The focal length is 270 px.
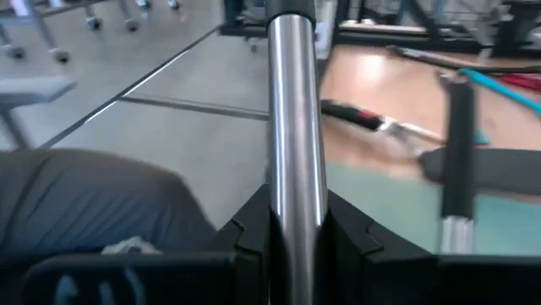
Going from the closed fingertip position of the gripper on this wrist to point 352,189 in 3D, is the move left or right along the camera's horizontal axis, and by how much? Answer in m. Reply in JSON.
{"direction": "right", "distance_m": 0.074}

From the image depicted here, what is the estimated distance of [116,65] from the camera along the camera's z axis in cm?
273.7

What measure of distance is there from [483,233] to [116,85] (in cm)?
272.4

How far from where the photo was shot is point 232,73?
2.53 metres

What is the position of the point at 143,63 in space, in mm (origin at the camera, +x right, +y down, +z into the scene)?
(-1274, -877, 2758)

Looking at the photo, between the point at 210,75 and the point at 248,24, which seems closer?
the point at 248,24

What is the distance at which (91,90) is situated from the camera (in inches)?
91.78

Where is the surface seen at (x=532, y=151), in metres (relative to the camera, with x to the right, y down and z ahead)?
(0.254, 0.000, 0.262)

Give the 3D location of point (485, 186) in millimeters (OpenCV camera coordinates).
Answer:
(193, 32, 242)

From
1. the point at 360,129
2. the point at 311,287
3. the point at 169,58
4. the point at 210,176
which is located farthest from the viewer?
the point at 169,58

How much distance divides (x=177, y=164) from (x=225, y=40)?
7.212 feet

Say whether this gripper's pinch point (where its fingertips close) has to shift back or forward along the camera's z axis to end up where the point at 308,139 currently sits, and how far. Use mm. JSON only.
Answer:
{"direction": "back", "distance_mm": 22}

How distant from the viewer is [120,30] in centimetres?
365.0

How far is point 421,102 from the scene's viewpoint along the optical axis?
1.351 ft

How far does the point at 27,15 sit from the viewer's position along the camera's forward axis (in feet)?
8.57

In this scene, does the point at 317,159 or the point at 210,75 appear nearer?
the point at 317,159

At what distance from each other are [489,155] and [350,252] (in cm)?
29.1

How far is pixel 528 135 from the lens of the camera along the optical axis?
0.34m

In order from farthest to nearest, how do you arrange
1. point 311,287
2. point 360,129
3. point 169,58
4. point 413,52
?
1. point 169,58
2. point 413,52
3. point 360,129
4. point 311,287

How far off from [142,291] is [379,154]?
31.7cm

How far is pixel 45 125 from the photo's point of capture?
1.92 metres

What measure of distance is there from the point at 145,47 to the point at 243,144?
7.346 ft

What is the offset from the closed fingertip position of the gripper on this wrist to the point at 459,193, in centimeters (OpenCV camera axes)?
(10.4, 0.7, 5.4)

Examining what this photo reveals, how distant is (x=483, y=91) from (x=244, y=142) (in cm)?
136.9

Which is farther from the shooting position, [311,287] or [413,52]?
[413,52]

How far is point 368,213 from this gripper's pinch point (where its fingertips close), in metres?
0.17

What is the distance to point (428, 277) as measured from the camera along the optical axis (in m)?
0.04
